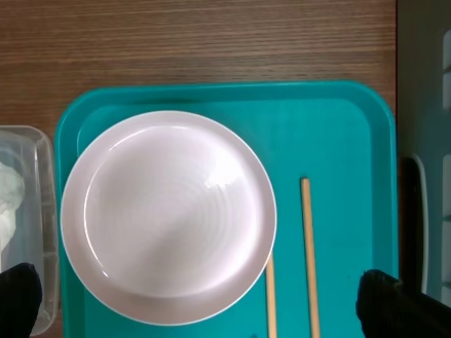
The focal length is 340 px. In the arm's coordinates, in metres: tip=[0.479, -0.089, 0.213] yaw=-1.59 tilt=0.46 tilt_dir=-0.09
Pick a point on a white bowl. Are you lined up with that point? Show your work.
White bowl: at (168, 216)
Where the gripper would land: (190, 200)
Offset right in the picture ≈ -0.020 m
Offset up in the picture ≈ -0.013 m
Picture right, in the arm's axes = (cos(yaw), sin(yaw)) = (cos(-1.59), sin(-1.59)) = (-0.019, -1.000)
Picture up, in the arm's axes = (-sin(yaw), cos(yaw)) = (1.000, -0.019)
Move = offset right × picture right + offset up × picture up = -0.020 × (-0.019, -1.000) + (-0.013) × (1.000, -0.019) = (-0.013, 0.020) m
Goal = tip + move = (0.479, -0.089) + (-0.013, 0.020) = (0.466, -0.069) m
Distance to move = √((-0.013)² + 0.020²) = 0.024 m
Lined up (within 0.02 m)? 0.024 ≥ 0.02, so no
